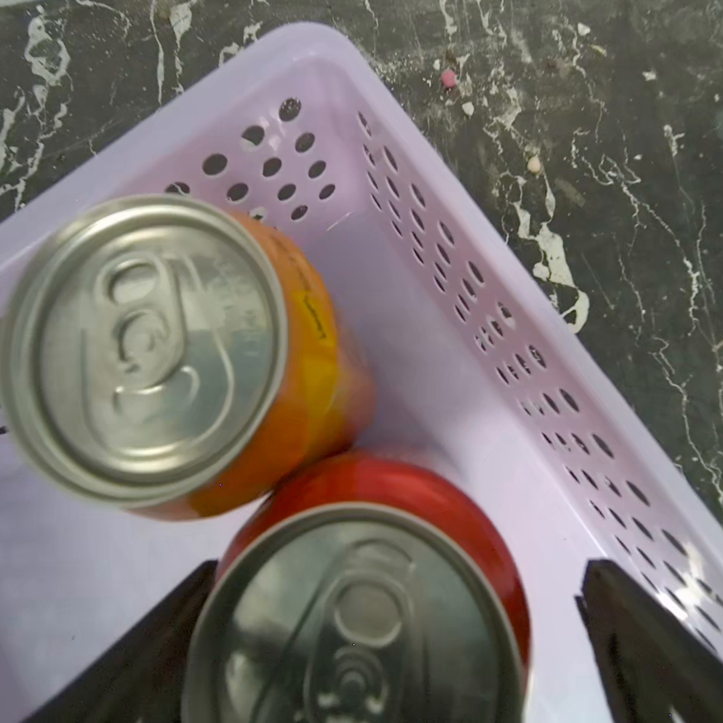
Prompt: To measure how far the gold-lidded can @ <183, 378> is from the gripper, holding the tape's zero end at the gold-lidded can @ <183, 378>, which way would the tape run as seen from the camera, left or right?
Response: right

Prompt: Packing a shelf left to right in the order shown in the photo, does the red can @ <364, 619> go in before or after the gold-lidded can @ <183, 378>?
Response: after

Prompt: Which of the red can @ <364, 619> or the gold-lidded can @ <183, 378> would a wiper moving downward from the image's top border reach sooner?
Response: the gold-lidded can

